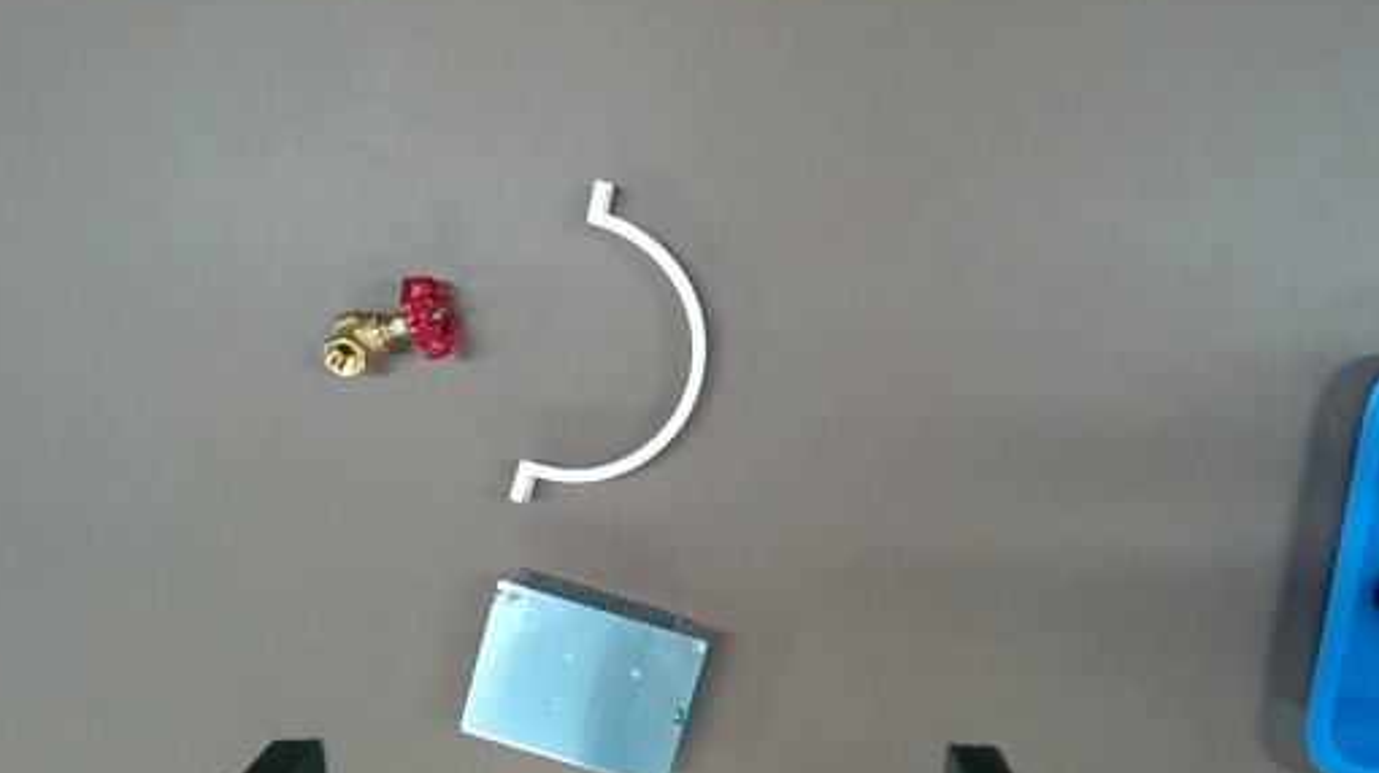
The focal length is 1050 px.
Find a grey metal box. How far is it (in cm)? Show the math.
Pixel: (588, 677)
Opposite edges: (482, 646), (689, 707)
Apparent span = sqrt((689 - 482)^2 + (707 - 646)^2) = 216 px
Real span ≈ 12.9 cm
Distance = focal length * real span / apparent span = 1050 * 12.9 / 216 = 62.7 cm
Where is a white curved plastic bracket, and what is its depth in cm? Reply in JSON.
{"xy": [598, 217], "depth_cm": 61.7}
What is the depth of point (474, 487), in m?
0.66
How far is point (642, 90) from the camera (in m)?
0.62
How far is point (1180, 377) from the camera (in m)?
0.63
